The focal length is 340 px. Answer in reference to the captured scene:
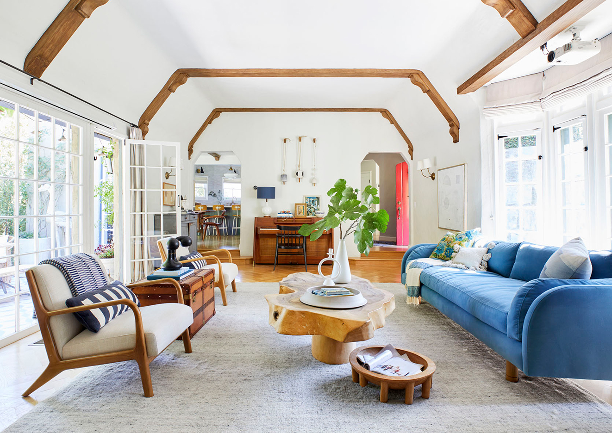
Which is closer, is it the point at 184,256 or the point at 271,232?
the point at 184,256

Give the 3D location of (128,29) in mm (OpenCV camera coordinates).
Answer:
(-1841, -1932, 3520)

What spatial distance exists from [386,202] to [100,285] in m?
8.02

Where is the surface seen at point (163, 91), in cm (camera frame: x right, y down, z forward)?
(-204, -178, 486)

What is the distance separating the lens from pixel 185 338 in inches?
97.4

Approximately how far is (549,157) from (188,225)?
5.09 m

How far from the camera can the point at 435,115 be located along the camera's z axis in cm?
551

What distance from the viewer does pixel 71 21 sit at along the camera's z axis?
2.82 meters

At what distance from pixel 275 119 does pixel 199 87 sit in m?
1.71

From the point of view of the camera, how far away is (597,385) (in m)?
2.04

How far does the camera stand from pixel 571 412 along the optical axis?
1725 millimetres

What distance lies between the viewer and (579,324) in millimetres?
1800

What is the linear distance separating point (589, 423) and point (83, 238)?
4.30m

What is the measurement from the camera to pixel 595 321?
70.8 inches

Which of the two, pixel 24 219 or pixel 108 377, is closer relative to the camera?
pixel 108 377

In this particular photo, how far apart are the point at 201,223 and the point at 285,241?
4305mm

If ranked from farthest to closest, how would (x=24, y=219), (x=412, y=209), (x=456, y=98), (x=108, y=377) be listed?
(x=412, y=209) → (x=456, y=98) → (x=24, y=219) → (x=108, y=377)

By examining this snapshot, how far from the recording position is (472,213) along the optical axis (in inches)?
186

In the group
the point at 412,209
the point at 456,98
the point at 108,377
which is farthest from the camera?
the point at 412,209

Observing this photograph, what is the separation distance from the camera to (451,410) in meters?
1.74

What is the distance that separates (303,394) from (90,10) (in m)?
3.40

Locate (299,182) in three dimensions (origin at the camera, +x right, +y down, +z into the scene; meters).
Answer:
(-0.14, -0.70, 6.89)

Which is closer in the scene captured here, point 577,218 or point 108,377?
point 108,377
